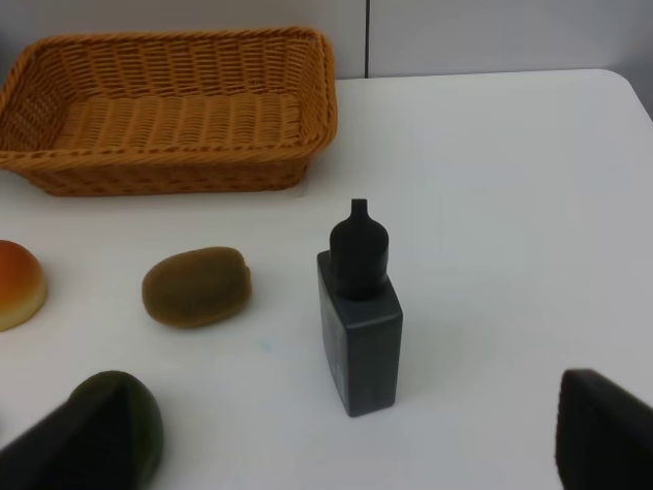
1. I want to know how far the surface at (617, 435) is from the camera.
10.5cm
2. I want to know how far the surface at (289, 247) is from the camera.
51.3cm
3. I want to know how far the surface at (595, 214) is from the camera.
52.8cm
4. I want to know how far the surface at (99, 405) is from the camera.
11.5cm
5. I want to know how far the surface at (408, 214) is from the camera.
53.6cm
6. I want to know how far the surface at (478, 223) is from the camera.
52.5cm
